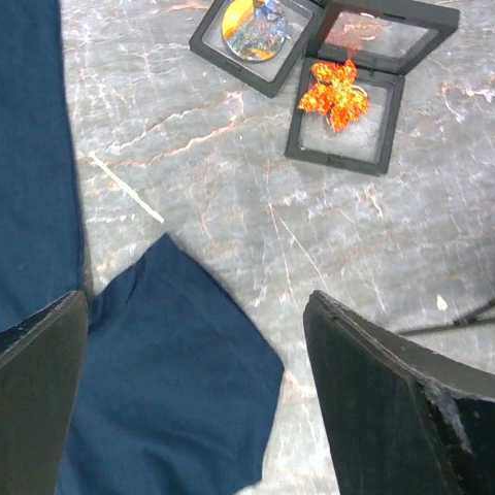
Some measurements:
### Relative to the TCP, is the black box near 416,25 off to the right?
yep

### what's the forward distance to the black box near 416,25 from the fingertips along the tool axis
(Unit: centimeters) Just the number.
16.7

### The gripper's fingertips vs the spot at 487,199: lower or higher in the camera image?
lower

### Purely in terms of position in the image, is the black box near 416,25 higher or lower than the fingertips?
higher

